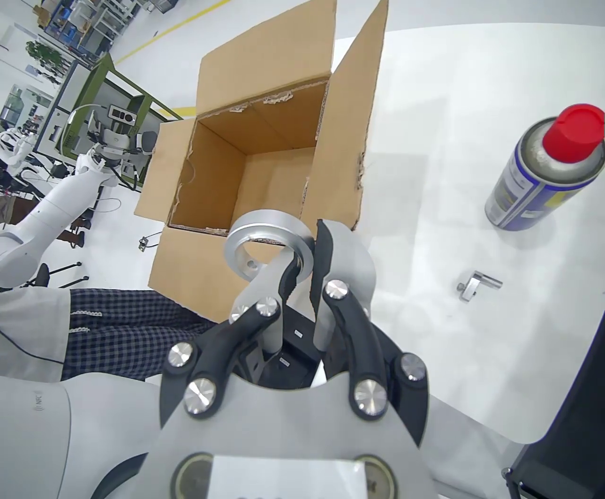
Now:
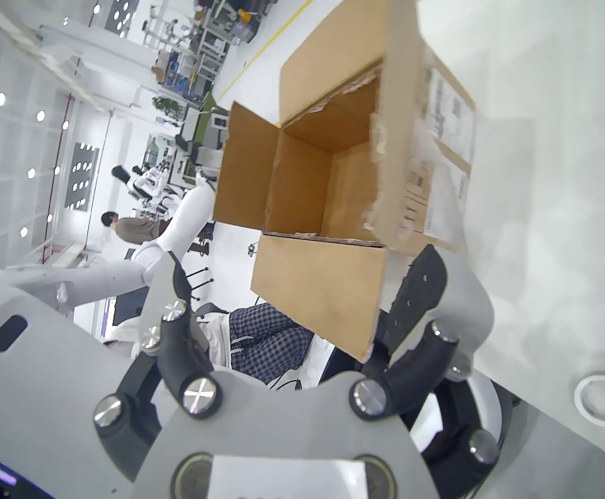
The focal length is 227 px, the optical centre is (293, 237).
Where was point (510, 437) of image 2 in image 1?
hidden
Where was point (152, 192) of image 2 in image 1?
[8, 159]
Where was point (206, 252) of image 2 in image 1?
[79, 243]
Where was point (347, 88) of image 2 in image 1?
[267, 99]
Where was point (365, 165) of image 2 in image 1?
[277, 171]
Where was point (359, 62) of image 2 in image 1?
[281, 80]
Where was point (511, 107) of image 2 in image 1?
[390, 147]
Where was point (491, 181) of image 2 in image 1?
[371, 201]
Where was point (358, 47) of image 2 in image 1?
[282, 66]
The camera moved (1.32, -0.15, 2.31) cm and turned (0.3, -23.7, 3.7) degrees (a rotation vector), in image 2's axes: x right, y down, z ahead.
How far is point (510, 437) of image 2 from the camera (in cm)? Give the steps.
In image 1: hidden, so can't triangulate
Depth by eye ≈ 47.3 cm
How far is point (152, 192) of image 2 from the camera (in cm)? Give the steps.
In image 1: (8, 159)
Lens distortion: too large to triangulate
Depth by eye ≈ 294.8 cm
